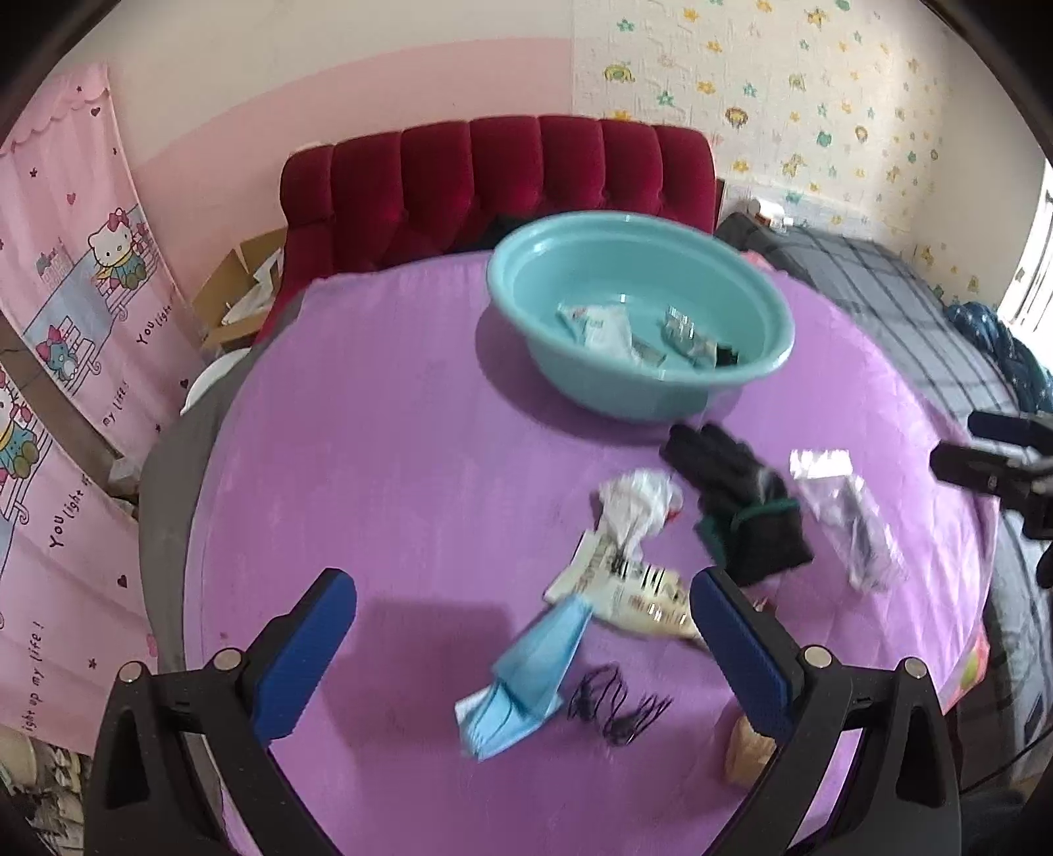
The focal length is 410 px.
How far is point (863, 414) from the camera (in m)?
0.329
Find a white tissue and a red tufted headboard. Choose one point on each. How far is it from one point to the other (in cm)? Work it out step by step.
White tissue: pixel (638, 500), depth ~ 25.4 cm
Red tufted headboard: pixel (382, 200), depth ~ 85.4 cm
Gap across the image ~ 81.3 cm
Depth gap = 85.4 - 25.4 = 60.0 cm
Distance = sqrt(gap across the image**2 + depth gap**2) = sqrt(81.3**2 + 60.0**2) = 101.0 cm
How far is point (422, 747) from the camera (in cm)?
19.5
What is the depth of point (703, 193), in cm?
92.4
